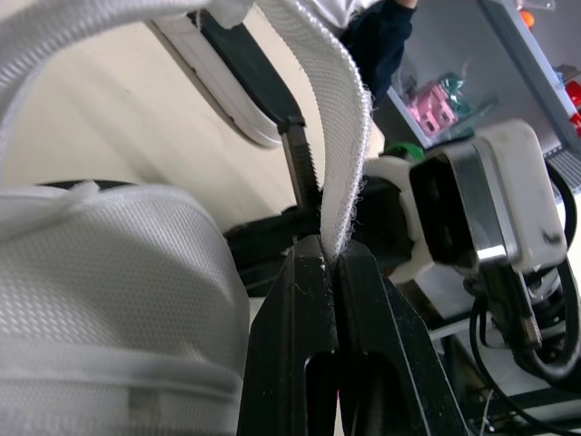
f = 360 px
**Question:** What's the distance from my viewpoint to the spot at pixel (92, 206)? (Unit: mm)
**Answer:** 91 millimetres.

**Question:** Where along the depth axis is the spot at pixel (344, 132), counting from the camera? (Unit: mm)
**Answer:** 75 millimetres.

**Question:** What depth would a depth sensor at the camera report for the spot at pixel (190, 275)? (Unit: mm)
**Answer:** 100 millimetres.

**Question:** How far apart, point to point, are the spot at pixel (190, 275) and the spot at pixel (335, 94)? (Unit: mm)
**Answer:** 62 millimetres.

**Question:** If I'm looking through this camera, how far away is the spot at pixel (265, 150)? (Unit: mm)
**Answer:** 304 millimetres.

